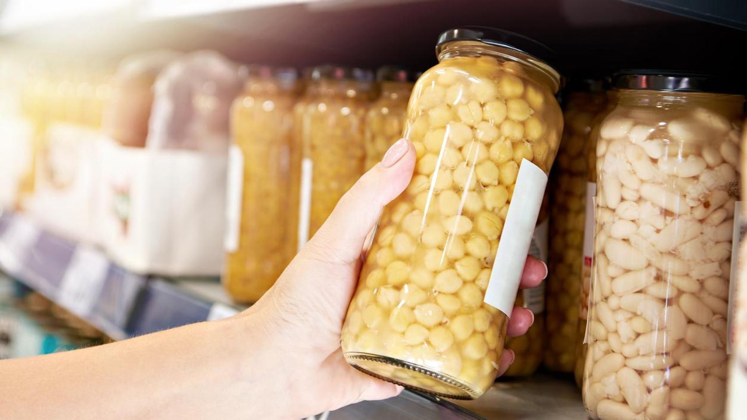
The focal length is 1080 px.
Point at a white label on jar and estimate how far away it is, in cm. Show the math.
Location: (515, 236)
Edge pixels: (498, 308), (535, 165)
Size in the image = √((535 − 498)² + (308 − 165)²) = 148 px
True size ≈ 7.6 cm
Distance = focal length × true size ÷ size in the image = 1080 × 7.6 ÷ 148 = 55.5 cm
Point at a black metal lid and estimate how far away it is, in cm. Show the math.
Location: (675, 81)
Edge pixels: (612, 78), (744, 86)
Size in the image = √((744 − 612)² + (86 − 78)²) = 132 px
True size ≈ 6.6 cm
Distance = focal length × true size ÷ size in the image = 1080 × 6.6 ÷ 132 = 54.0 cm
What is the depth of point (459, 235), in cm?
54.3
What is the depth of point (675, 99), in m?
0.551
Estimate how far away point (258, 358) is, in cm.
64.6
